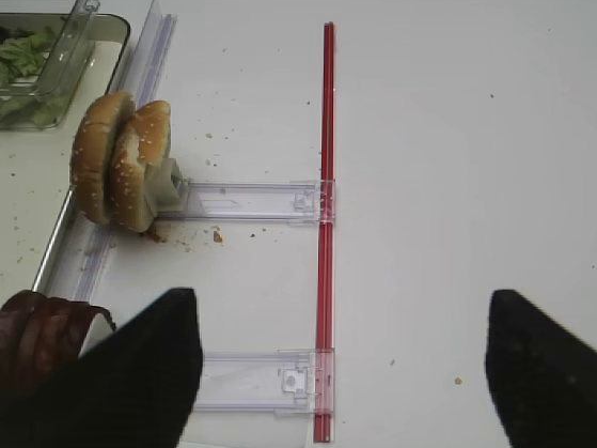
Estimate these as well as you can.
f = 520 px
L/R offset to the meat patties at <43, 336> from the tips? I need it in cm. Left: 15.3 cm.
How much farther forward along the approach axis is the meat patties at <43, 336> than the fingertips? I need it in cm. 12.3 cm.
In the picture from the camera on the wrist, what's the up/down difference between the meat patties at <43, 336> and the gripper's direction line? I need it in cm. Down: 9.6 cm.
